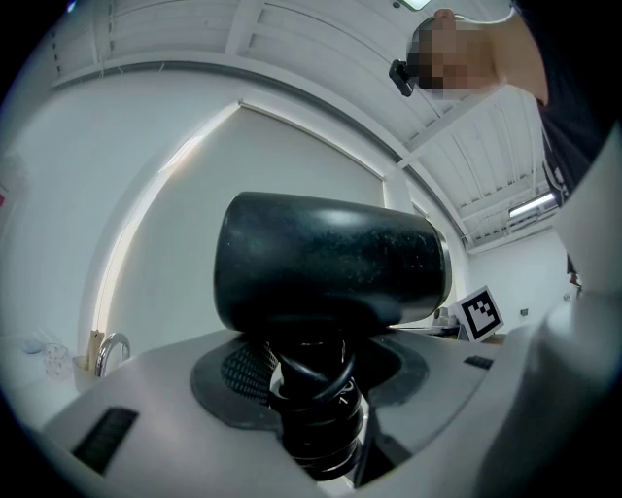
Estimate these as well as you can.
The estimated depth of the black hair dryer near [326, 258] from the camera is 6.9 centimetres.
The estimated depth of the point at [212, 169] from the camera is 65.2 centimetres.
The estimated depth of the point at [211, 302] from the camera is 50.4 centimetres.
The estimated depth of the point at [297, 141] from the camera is 105.3 centimetres.
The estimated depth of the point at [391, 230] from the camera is 7.8 centimetres.
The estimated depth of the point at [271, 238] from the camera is 6.8 centimetres.
